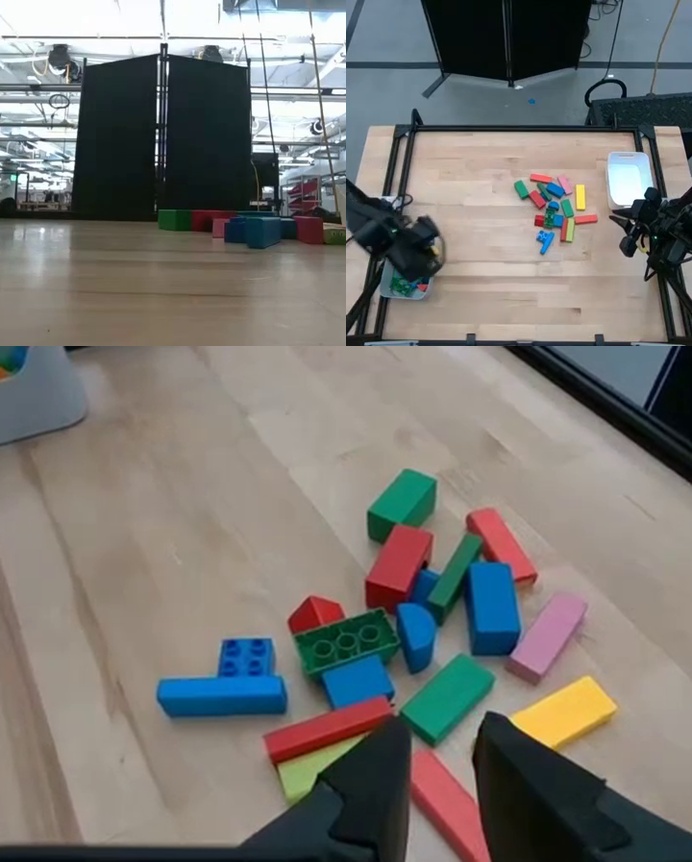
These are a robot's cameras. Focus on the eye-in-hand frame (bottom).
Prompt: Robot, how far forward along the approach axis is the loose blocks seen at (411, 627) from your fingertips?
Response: 23.7 cm.

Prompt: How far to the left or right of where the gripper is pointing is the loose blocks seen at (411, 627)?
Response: 0.2 cm left.

